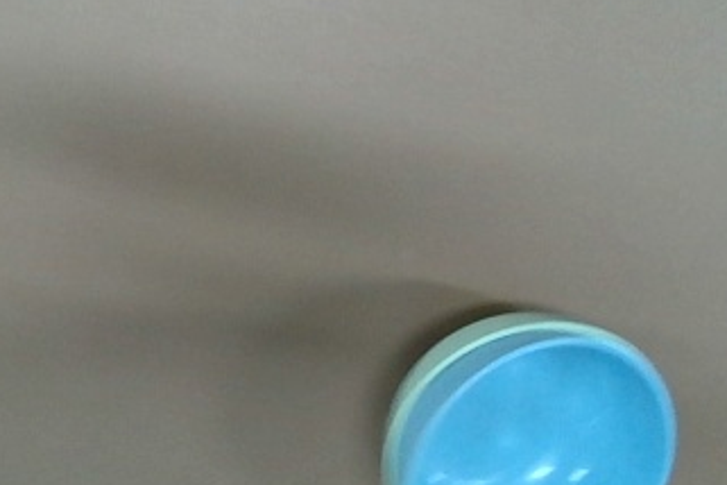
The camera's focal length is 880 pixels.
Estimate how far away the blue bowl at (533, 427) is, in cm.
42.3
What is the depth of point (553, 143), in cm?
41.7
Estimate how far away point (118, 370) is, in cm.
43.9
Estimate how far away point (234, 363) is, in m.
0.442
